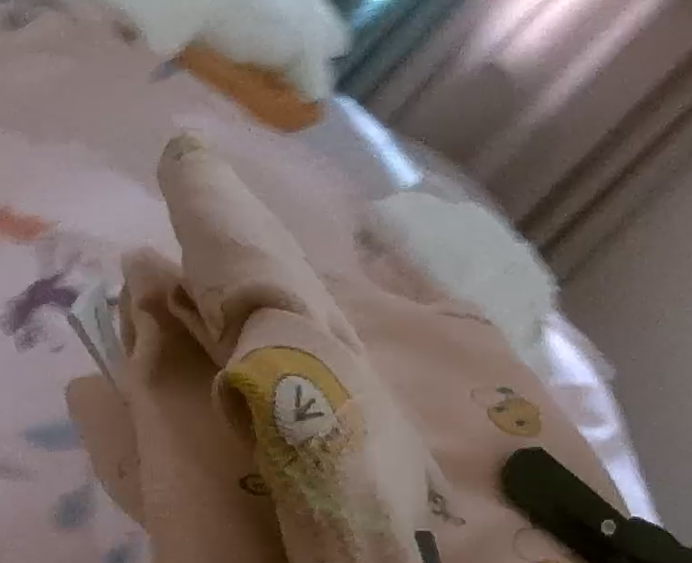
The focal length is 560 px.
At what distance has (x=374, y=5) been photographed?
1.189 metres

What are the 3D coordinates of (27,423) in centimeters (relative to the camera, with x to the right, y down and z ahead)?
(-16.6, 6.5, 25.6)

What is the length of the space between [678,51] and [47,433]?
1.702 m

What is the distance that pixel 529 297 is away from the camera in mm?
682

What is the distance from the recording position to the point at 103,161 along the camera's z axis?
1.612 feet

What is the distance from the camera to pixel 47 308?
326 millimetres

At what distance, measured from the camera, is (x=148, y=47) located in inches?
21.71

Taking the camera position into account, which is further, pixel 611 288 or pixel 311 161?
pixel 611 288

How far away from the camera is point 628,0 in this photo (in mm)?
1254

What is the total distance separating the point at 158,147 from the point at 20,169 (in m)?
0.149

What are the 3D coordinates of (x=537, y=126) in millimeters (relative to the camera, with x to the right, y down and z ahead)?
(506, -439, 1455)

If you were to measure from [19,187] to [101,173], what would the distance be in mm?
99

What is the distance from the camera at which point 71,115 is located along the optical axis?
484 mm

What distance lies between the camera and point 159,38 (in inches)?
21.69

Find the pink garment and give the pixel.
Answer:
(271, 509)

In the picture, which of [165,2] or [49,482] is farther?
[165,2]

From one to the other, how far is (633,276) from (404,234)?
111.2cm

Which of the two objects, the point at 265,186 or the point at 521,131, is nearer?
the point at 265,186
